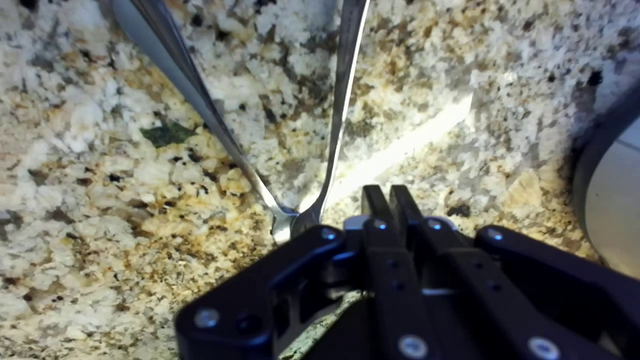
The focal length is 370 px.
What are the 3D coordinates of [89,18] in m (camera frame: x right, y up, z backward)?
(-0.101, 0.071, -0.160)

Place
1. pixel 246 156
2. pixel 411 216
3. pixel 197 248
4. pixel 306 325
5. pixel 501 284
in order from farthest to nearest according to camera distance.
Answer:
pixel 197 248 > pixel 246 156 > pixel 411 216 > pixel 306 325 > pixel 501 284

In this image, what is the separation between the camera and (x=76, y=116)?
0.178m

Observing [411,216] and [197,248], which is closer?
[411,216]

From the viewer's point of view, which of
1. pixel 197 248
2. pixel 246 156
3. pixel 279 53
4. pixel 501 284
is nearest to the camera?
pixel 501 284

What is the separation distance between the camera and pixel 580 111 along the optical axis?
0.234 metres

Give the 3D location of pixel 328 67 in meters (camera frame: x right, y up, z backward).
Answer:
(0.003, 0.059, -0.190)

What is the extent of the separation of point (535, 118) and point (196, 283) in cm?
24.2

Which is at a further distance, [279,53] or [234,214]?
[234,214]

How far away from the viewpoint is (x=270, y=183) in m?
0.217

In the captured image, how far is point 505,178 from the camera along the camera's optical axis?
0.250 meters

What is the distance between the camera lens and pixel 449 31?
192mm

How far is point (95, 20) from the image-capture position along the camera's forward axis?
0.526 feet

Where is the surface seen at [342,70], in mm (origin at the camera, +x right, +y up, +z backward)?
(10, 58, -191)

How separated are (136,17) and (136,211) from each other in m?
0.104

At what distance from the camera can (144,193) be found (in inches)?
8.07

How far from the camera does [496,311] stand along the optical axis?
0.078 meters

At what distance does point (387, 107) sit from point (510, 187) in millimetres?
115

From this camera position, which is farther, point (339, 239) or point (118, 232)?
point (118, 232)

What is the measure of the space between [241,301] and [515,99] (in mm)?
204

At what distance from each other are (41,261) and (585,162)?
33.7 centimetres

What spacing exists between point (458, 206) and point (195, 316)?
0.691 feet

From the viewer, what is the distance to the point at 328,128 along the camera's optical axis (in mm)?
207
